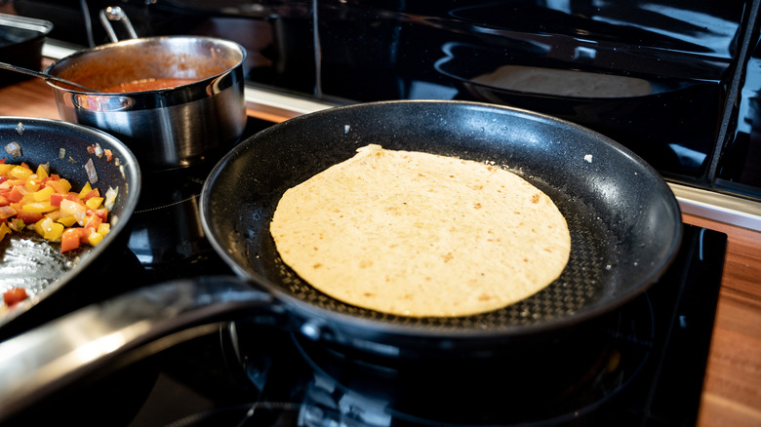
nearest pick (the metal pot rim @ x=144, y=40, the tortilla @ x=420, y=235) - the tortilla
the metal pot rim @ x=144, y=40 span - 16.3 centimetres
the tortilla @ x=420, y=235 long side - 19.8 centimetres
